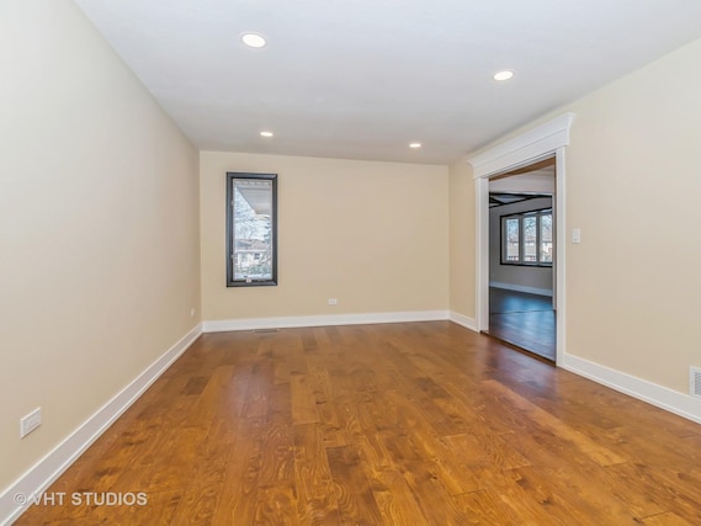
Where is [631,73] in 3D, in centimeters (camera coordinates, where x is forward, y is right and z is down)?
(252, 215, -145)

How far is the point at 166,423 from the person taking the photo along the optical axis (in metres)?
2.28

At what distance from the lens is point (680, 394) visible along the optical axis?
224cm

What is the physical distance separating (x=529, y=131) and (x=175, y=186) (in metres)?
3.78

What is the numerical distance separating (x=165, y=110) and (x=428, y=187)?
3.68 metres

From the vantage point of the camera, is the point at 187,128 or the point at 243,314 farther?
the point at 243,314

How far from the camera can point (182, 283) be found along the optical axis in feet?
13.0

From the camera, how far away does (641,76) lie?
2466mm

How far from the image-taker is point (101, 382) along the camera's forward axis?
2.20 meters

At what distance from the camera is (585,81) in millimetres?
2673

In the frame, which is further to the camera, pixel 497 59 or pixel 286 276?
pixel 286 276

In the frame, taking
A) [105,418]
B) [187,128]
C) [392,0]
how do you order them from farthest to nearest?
[187,128], [105,418], [392,0]

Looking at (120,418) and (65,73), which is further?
(120,418)

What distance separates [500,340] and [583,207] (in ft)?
6.17

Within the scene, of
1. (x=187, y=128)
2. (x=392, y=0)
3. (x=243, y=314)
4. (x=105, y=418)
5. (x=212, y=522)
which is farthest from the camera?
(x=243, y=314)

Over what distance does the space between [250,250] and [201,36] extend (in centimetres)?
310

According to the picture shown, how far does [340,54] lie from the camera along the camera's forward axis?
2363 millimetres

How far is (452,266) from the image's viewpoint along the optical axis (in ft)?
17.8

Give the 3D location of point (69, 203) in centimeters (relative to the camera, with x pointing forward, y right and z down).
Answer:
(188, -147, -31)

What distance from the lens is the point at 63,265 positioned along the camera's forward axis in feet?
5.98

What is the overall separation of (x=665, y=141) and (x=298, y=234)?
408 centimetres

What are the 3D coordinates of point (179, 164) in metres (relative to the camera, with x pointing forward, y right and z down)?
(3.85, -1.87, -1.08)

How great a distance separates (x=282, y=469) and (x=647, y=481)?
1.77 metres
